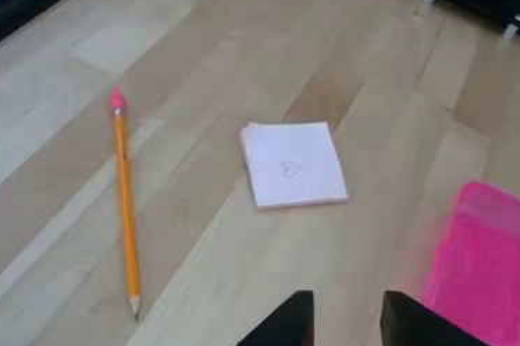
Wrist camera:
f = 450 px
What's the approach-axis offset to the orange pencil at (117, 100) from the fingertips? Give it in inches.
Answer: 11 inches
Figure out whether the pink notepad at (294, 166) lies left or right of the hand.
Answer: Left
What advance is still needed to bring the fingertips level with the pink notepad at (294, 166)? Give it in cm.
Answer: 27 centimetres
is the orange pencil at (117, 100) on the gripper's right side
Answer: No
